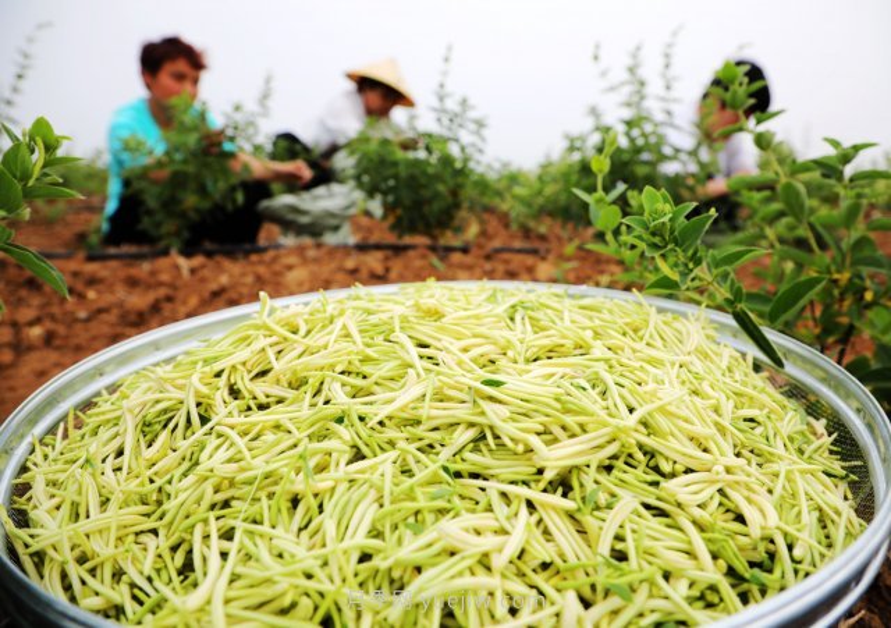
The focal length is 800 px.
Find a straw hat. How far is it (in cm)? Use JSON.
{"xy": [386, 78], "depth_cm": 416.3}
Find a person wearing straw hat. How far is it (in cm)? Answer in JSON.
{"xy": [330, 159], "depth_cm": 439.1}
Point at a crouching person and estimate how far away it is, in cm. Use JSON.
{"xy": [184, 166], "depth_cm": 342.4}
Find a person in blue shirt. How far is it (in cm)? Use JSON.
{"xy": [151, 127], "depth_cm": 394.7}
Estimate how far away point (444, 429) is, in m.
1.625
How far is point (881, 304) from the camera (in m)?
2.172
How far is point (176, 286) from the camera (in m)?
3.142
